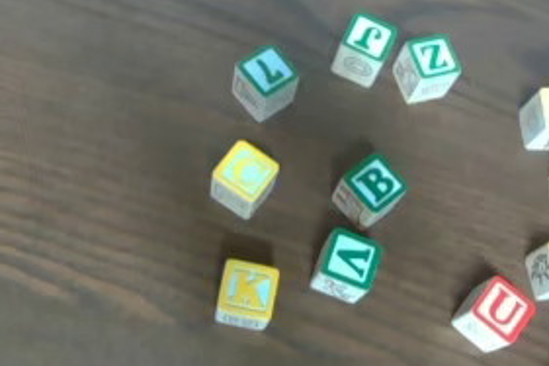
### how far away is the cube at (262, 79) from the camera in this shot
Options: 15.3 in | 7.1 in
15.3 in

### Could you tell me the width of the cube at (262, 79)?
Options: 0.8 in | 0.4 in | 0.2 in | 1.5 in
1.5 in

